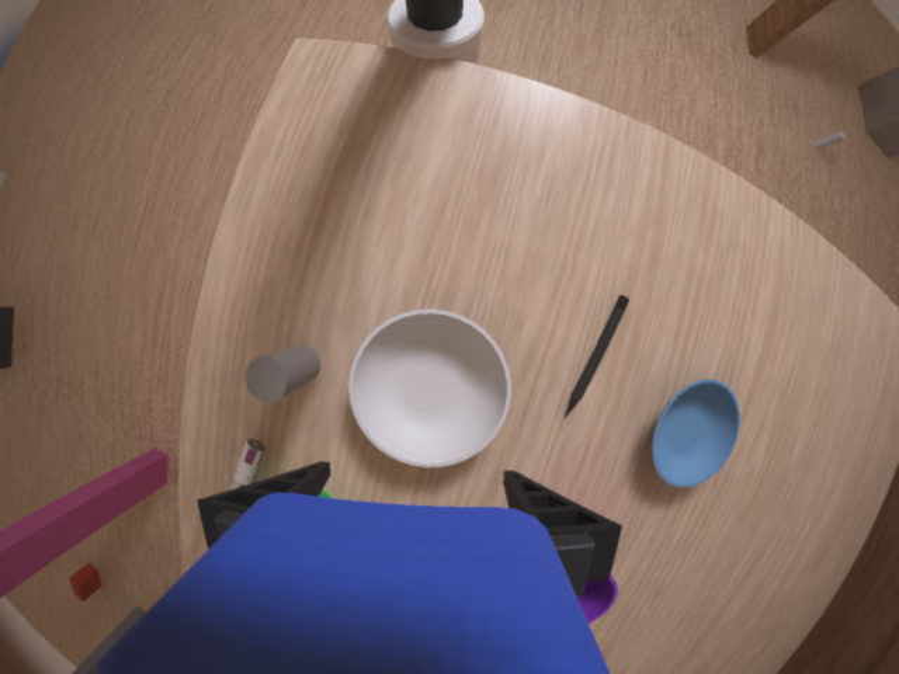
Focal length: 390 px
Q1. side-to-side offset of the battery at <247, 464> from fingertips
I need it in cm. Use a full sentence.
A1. Measured sideways from the fingers, the position of the battery at <247, 464> is 16.8 cm to the left.

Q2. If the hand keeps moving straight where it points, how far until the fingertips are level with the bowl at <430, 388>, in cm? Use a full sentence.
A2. Ignoring sideways offset, the bowl at <430, 388> is ahead of the fingertips along the gripper's axis by 17.9 cm.

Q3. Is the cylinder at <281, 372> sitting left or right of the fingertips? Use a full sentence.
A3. To reach the cylinder at <281, 372>, the hand has to go left.

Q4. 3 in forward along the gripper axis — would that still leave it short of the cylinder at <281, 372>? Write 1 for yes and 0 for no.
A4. 1

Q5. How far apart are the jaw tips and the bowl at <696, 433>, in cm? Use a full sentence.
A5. The distance from the fingertips to the bowl at <696, 433> is 31.3 cm.

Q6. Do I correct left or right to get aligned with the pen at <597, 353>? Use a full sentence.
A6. To reach the pen at <597, 353>, the hand has to go right.

